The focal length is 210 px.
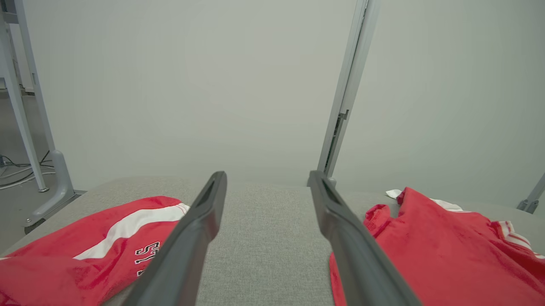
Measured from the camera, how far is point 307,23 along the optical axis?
0.61 meters

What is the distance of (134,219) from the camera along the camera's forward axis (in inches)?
10.79

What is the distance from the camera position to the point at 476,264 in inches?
11.12

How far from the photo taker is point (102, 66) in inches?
24.59

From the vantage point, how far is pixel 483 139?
2.557 ft

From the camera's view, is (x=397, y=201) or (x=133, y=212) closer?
(x=133, y=212)

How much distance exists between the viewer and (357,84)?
0.68 m

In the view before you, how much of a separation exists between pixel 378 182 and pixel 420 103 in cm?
32.4

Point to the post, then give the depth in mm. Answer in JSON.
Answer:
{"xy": [347, 85], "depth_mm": 687}

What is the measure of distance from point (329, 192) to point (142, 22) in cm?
76.5

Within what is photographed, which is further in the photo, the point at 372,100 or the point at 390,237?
the point at 372,100

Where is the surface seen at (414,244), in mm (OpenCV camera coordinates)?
(201, 116, 293)

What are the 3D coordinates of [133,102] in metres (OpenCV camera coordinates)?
(-0.461, -0.200, 0.675)

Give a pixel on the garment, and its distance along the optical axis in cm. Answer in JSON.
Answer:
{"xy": [447, 251], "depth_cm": 29.8}

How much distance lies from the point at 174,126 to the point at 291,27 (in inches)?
19.30

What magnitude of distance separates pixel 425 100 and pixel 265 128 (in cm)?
56.2

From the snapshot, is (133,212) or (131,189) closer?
(133,212)

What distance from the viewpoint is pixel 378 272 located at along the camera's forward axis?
2.22 inches

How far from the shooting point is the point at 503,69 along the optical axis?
0.67 metres
